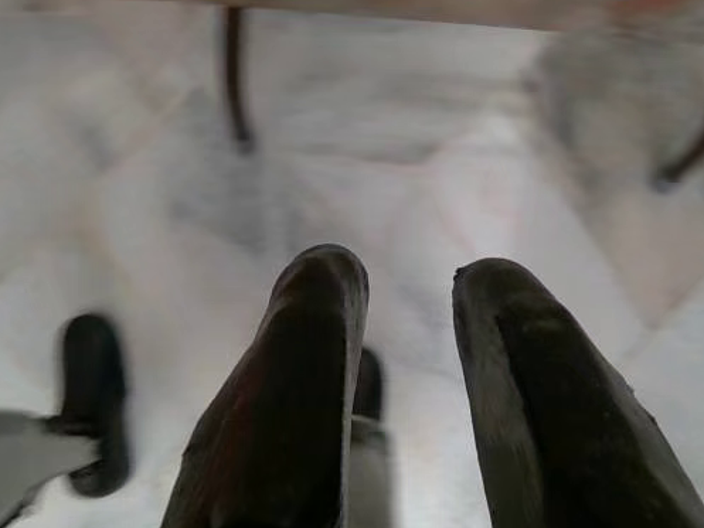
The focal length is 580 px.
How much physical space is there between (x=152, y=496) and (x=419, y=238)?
41.8cm

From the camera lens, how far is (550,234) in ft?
2.082

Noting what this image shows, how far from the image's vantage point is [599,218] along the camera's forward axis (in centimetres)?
63.1

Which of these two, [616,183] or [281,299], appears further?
[616,183]

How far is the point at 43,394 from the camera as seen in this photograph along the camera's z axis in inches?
26.18

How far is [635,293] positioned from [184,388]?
0.525 m

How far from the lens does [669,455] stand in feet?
0.216

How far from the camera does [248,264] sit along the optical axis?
25.55 inches

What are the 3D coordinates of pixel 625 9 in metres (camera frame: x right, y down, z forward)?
(0.177, -0.166, 0.352)

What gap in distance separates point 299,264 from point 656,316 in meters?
0.640

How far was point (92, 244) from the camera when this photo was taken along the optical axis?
2.153 feet

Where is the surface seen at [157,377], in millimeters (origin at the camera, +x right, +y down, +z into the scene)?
(-222, 128, 659)

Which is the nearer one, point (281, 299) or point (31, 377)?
point (281, 299)

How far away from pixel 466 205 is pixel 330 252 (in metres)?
0.560

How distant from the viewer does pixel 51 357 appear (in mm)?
663

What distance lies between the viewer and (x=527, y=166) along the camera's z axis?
25.01 inches

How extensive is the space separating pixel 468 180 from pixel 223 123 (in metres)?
0.287

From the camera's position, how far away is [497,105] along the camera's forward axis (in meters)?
0.637

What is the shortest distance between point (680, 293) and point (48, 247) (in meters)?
0.723

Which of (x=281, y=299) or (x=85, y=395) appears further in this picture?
(x=85, y=395)

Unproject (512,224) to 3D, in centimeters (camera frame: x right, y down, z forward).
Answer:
(18.1, -4.6, 63.7)
